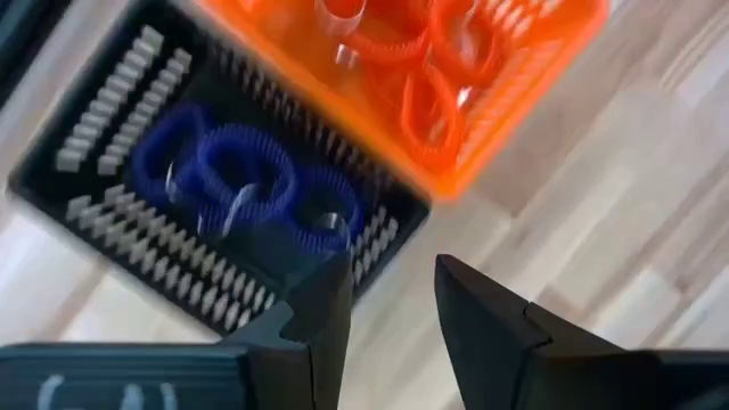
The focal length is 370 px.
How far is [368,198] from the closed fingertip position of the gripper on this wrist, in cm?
10.4

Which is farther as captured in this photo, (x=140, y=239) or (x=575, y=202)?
(x=575, y=202)

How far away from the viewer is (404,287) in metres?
0.228

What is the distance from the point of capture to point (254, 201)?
19.6 cm

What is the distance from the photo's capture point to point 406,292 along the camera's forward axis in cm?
22.8

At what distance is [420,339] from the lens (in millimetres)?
233

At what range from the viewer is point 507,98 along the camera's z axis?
0.562ft

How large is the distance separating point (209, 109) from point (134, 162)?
4.9cm

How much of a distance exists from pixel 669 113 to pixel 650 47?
4.1 cm

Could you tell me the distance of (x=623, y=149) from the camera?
22.4 centimetres

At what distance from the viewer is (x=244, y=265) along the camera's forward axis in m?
0.215

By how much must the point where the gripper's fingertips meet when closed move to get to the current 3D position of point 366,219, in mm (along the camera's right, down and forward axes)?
(-11, -13, 98)

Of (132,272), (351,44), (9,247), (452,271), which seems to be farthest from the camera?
(9,247)

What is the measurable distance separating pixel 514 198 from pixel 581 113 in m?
0.066

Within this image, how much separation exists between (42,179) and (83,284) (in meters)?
0.085

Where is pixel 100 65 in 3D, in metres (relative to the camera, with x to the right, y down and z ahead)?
(-0.115, -0.062, 0.158)

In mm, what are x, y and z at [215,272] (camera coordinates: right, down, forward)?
(-81, 34, 197)

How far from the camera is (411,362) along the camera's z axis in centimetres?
23.5

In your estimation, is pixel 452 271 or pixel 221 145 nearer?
pixel 452 271

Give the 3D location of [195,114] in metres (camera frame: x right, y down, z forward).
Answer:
(-0.092, -0.050, 0.196)

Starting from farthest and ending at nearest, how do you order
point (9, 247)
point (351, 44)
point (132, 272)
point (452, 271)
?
point (9, 247)
point (351, 44)
point (132, 272)
point (452, 271)

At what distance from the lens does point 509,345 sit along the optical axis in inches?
2.55

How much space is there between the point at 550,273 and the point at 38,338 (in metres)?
0.319

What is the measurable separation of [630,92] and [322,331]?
0.247 meters

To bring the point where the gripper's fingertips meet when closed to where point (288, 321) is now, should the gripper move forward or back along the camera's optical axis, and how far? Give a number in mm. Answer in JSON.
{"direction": "back", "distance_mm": 45}

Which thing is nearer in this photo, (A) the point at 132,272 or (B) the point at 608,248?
(A) the point at 132,272

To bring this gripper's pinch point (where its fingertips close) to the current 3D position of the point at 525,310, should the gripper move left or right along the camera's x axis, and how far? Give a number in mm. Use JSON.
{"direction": "right", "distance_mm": 21}
